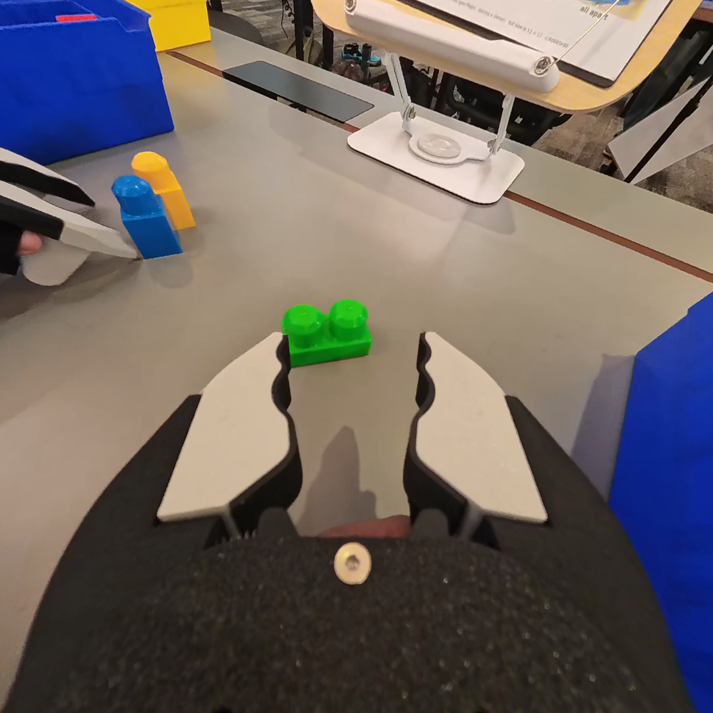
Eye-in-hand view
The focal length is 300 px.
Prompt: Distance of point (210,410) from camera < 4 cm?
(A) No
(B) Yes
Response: A

